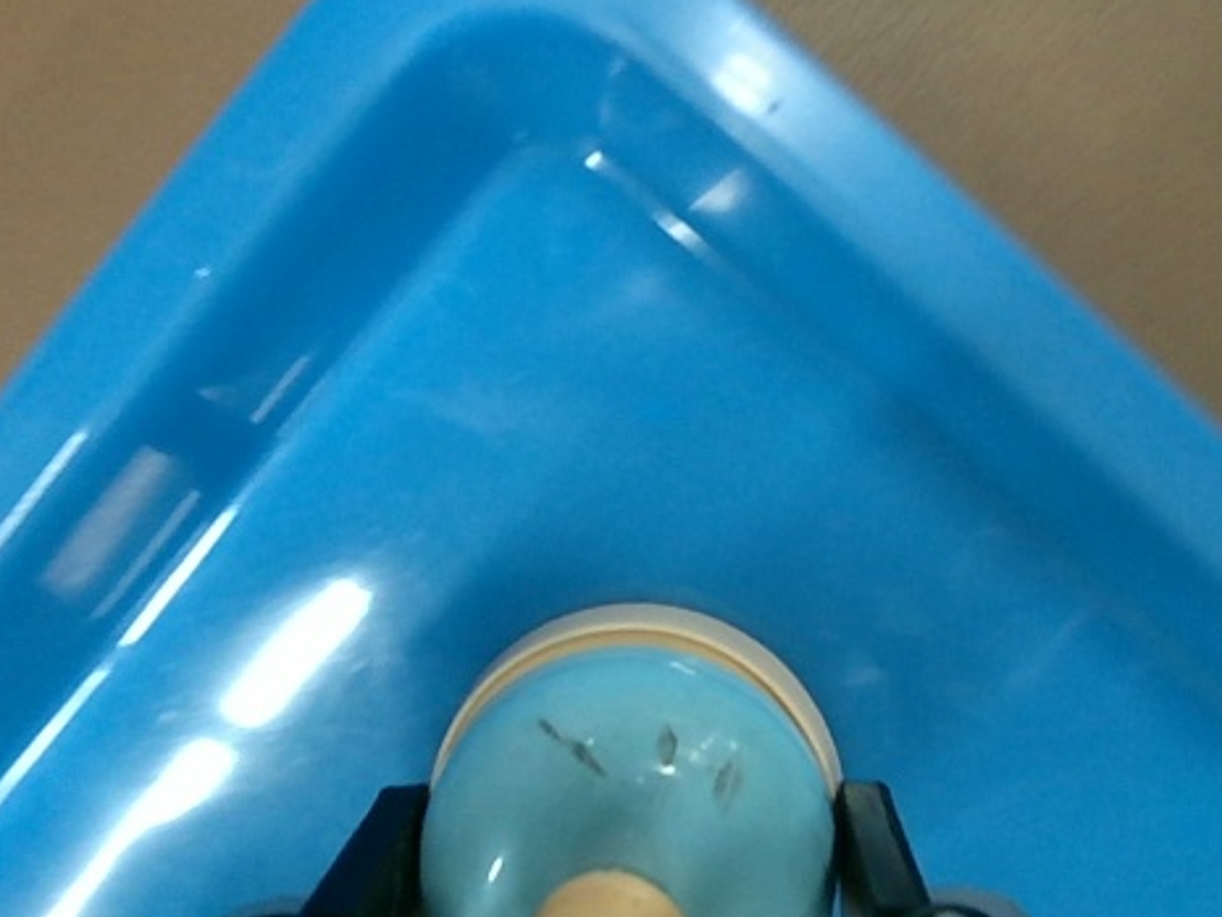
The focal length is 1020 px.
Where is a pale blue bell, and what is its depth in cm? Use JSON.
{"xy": [634, 815], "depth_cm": 12.5}
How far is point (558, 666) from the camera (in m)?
0.140
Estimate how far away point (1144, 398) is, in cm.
13.4
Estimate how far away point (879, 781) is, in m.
0.168
